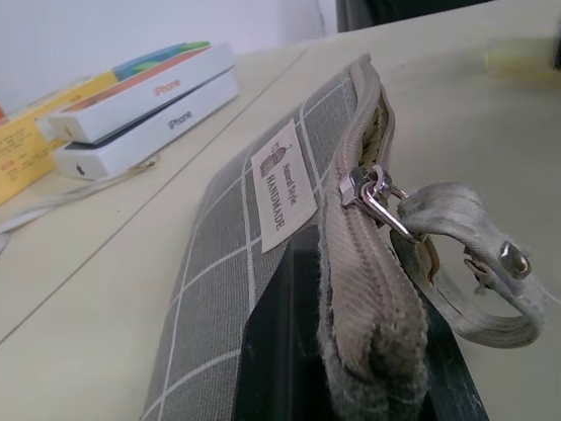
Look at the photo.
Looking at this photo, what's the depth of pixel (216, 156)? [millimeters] 324
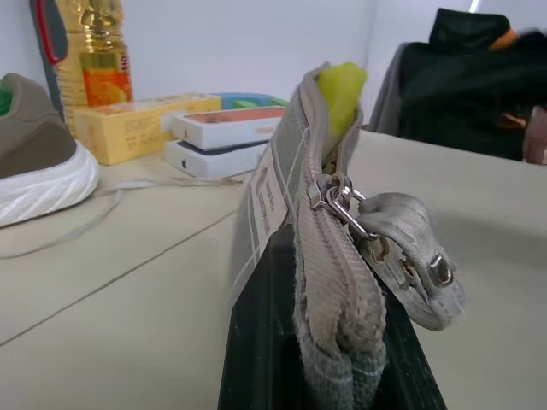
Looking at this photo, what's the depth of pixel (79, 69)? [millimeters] 442
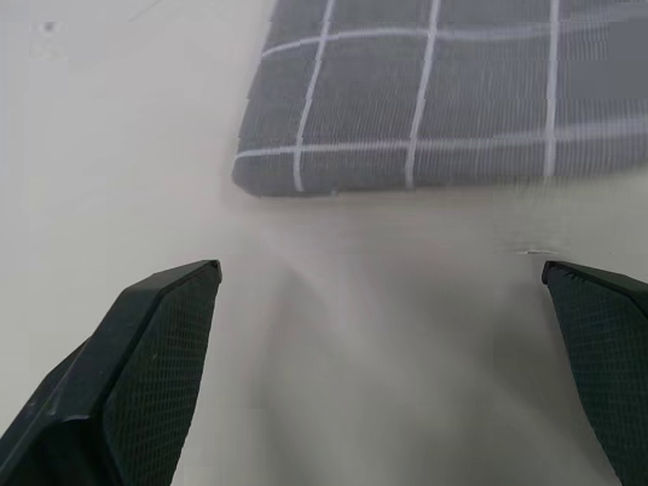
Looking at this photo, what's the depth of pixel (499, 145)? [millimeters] 113
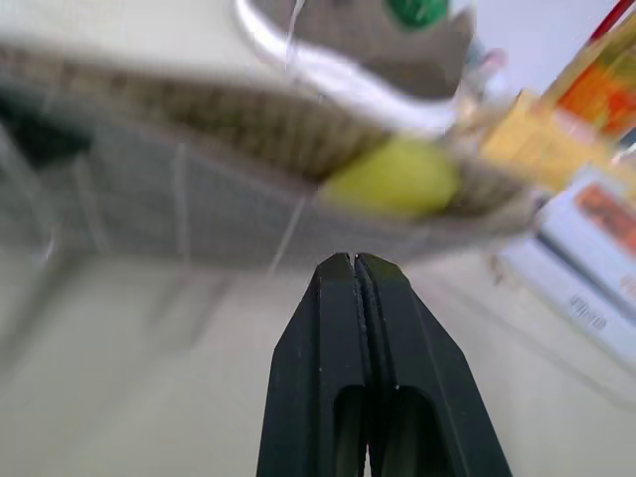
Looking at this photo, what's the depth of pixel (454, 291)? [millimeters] 283
